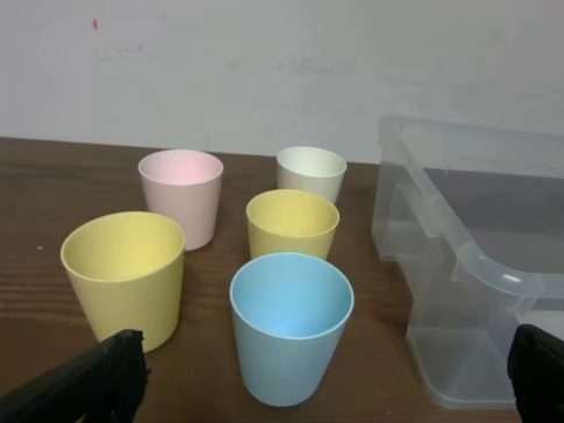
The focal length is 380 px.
closer_to_gripper the ribbed yellow cup @ (122, 252) vs the blue cup @ (291, 293):
The blue cup
